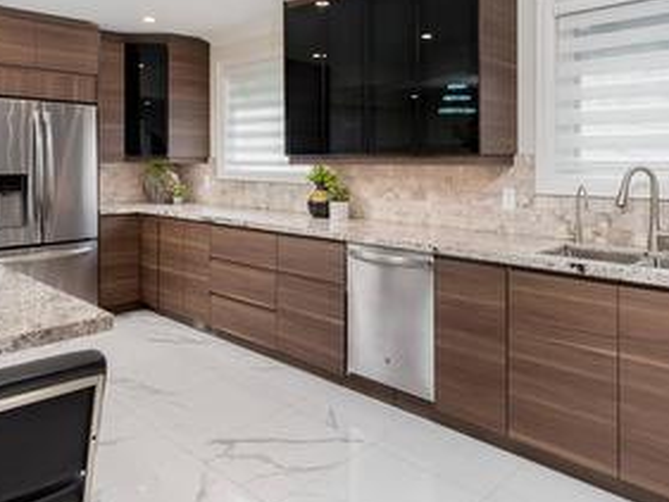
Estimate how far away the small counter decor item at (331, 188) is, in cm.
411.3
